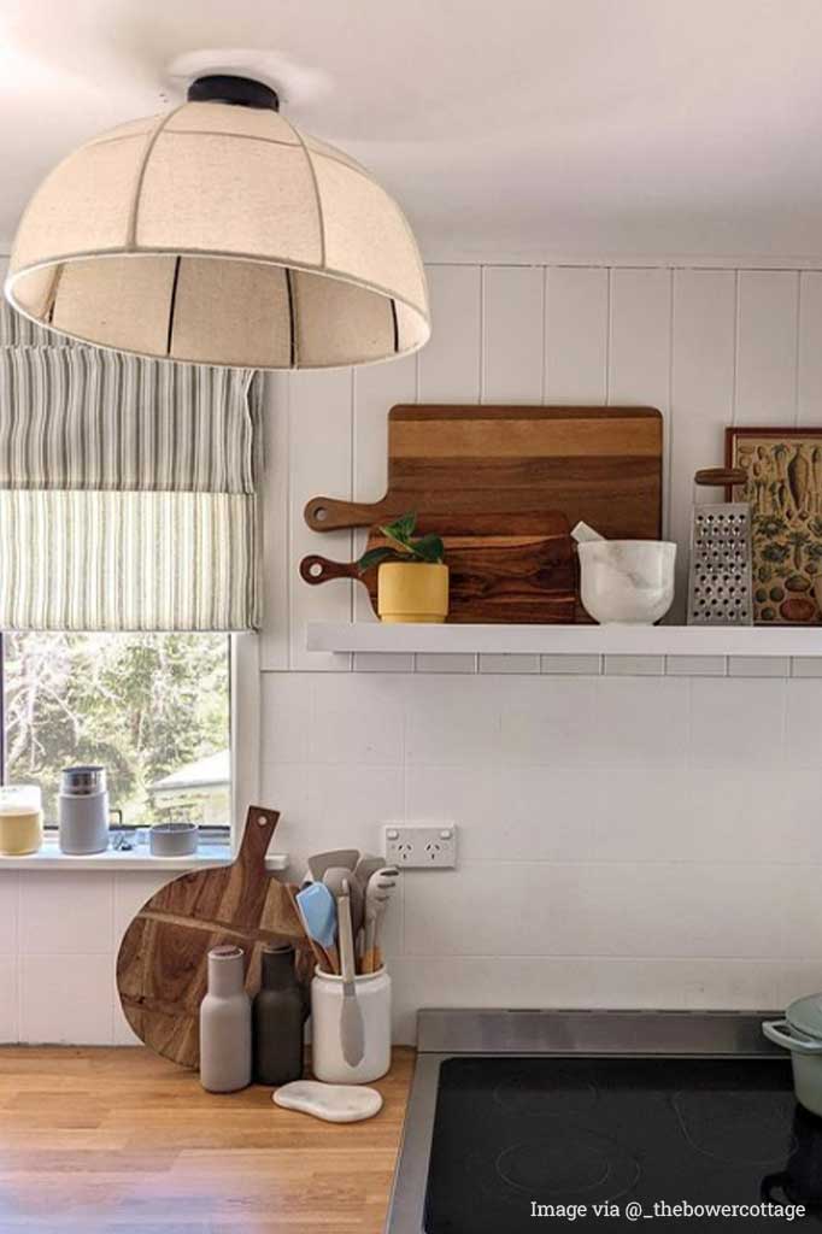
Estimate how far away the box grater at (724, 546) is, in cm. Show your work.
Endpoints: (720, 468), (719, 626)
Real size: about 25.3 cm
Size in the image = sqrt((720 - 719)^2 + (626 - 468)^2) = 158 px
Focal length: about 1100 px
Distance from the camera = focal length * real size / size in the image = 1100 * 25.3 / 158 = 176.1 cm
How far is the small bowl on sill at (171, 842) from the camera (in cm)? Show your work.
Endpoints: (149, 839), (198, 839)
Real size: about 8.5 cm
Size in the image = 198 - 149 = 49 px
Distance from the camera = focal length * real size / size in the image = 1100 * 8.5 / 49 = 190.8 cm
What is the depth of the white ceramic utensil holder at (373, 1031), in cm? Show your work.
Endpoints: (357, 975), (357, 1084)
Real size: about 17.3 cm
Size in the image = 1084 - 975 = 109 px
Distance from the camera = focal length * real size / size in the image = 1100 * 17.3 / 109 = 174.6 cm
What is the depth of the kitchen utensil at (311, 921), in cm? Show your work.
Endpoints: (306, 881), (333, 972)
Real size: about 15.3 cm
Size in the image = sqrt((333 - 306)^2 + (972 - 881)^2) = 95 px
Distance from the camera = focal length * real size / size in the image = 1100 * 15.3 / 95 = 177.2 cm
